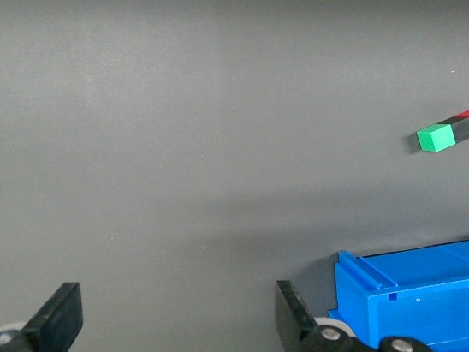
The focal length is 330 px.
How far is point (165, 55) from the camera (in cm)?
53.6
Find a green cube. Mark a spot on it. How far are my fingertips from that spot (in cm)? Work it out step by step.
Where the fingertips would meet: pixel (179, 303), depth ≈ 16.4 cm
Green cube: pixel (436, 138), depth ≈ 55.0 cm
Ahead = object depth - fingertip depth = 55.0 - 16.4 = 38.6 cm
Right of the fingertips ≈ 40.5 cm
Down from the fingertips ≈ -12.9 cm
Total distance = sqrt(ahead^2 + right^2 + down^2) = sqrt(38.6^2 + 40.5^2 + (-12.9)^2) = 57.4 cm
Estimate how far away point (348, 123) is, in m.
0.570
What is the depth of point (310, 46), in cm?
54.6
